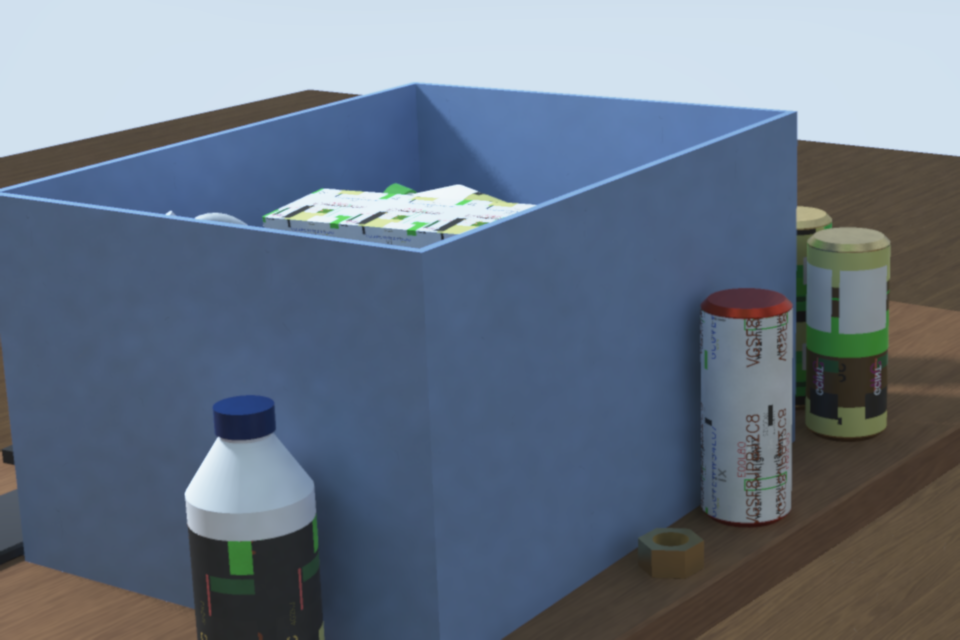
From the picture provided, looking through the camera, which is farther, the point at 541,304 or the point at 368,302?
the point at 541,304

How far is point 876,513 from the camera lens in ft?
4.034

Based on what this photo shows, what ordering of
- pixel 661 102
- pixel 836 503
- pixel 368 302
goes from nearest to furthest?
pixel 368 302 → pixel 836 503 → pixel 661 102

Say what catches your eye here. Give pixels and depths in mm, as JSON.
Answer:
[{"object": "bottle", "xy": [253, 532], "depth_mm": 935}]

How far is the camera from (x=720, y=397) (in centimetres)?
113.1

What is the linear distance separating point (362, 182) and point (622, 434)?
0.342m

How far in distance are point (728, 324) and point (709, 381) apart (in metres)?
0.040

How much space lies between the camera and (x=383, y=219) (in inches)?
45.37

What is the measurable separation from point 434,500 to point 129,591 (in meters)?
0.235

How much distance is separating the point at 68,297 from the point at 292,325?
159 millimetres

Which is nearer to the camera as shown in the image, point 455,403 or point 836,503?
point 455,403

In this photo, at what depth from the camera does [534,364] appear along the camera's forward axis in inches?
39.81

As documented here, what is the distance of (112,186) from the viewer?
1.156 metres

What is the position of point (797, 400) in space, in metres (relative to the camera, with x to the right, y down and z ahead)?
(0.218, 0.055, 1.343)

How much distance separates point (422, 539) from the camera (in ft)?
3.154

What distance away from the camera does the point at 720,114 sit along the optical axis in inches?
49.46

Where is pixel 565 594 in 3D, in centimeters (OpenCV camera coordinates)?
(4.7, 15.0, 106.8)

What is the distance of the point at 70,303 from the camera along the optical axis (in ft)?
3.494
